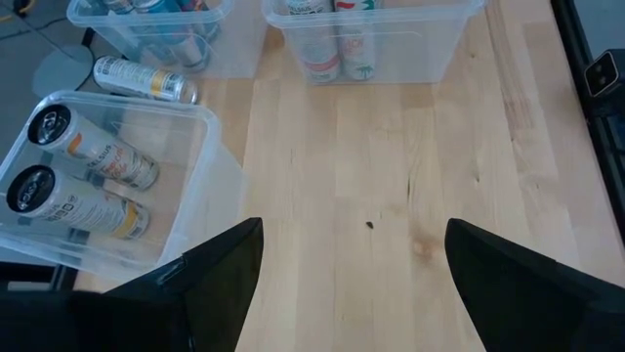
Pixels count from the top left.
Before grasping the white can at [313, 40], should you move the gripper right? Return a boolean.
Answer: false
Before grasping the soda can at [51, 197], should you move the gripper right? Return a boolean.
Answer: false
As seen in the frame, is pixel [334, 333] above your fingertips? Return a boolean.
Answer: false
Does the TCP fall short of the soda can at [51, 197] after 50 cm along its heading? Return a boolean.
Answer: false
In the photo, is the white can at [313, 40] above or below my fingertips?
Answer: above
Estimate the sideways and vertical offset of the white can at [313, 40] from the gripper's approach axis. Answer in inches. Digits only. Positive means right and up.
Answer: -0.5, 3.3
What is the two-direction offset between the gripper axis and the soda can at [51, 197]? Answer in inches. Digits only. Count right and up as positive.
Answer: -11.2, -2.8
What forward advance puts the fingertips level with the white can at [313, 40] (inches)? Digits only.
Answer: 13.4
